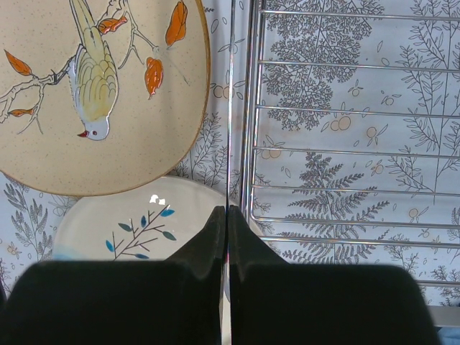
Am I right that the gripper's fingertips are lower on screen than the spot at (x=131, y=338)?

No.

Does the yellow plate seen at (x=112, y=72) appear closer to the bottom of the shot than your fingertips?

No.

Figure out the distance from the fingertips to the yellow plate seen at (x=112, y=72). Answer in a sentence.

Measured from the fingertips, the yellow plate is 5.5 inches away.

